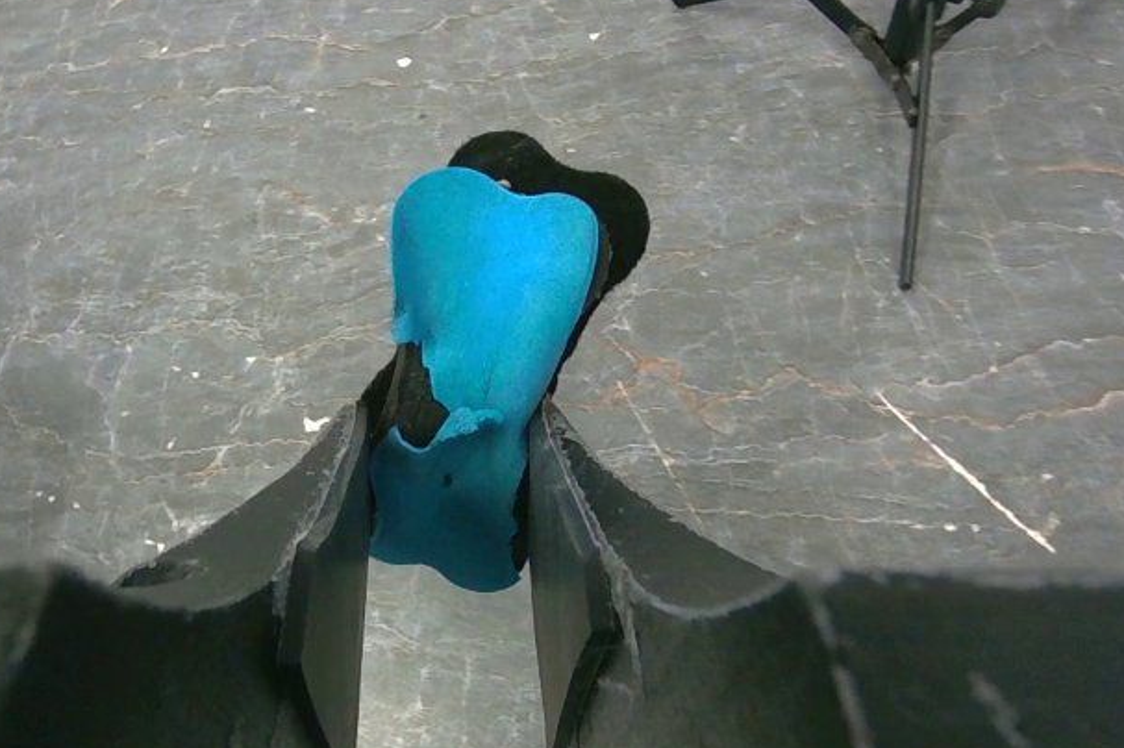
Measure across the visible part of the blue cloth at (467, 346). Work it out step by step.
True size ≈ 6.4 cm
Edges: (412, 563), (507, 192)
Apparent size = √((507 − 412)² + (563 − 192)²) = 383 px
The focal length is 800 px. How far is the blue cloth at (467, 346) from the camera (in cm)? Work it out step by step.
Depth = focal length × true size ÷ apparent size = 800 × 6.4 ÷ 383 = 13.4 cm
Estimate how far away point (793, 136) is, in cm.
33.9
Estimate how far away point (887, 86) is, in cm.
34.0
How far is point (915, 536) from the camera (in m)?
0.25
